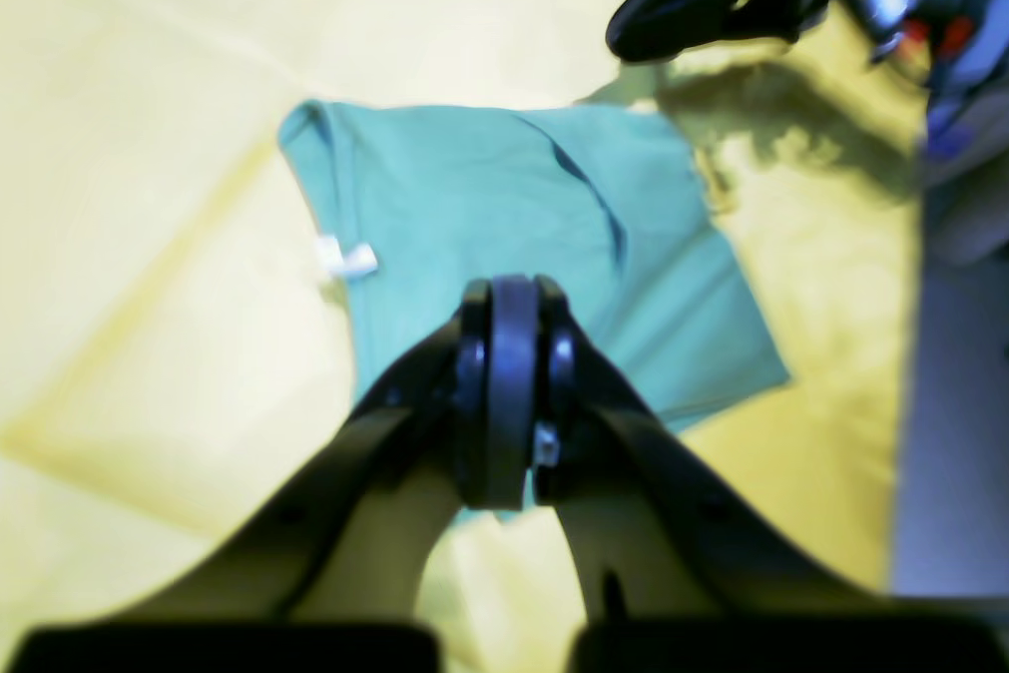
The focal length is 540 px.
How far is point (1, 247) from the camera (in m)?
0.211
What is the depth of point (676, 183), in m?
0.337
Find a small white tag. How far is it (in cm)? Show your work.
Location: (348, 266)
Edge pixels: (318, 252), (377, 266)
Size in the image = sqrt((377 - 318)**2 + (266 - 252)**2) = 61 px
Real size ~ 2.8 cm
Distance from the camera = focal length * real size / size in the image = 540 * 2.8 / 61 = 24.8 cm
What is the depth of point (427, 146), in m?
0.292
